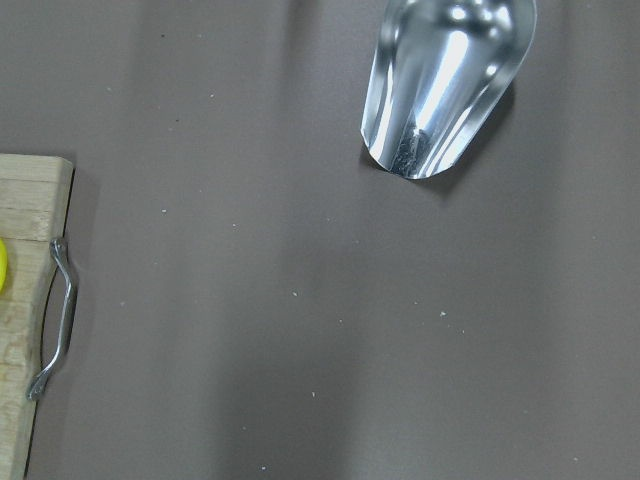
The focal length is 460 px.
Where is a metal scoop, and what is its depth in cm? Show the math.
Pixel: (449, 81)
Endpoints: (371, 68), (501, 95)
Apparent size = √((501 − 371)² + (95 − 68)²) = 133 px
True size ≈ 8.8 cm
Depth = focal length × true size / apparent size = 460 × 8.8 / 133 = 30.4 cm
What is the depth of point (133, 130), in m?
0.362
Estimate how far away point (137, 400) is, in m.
0.333
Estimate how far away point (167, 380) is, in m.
0.333
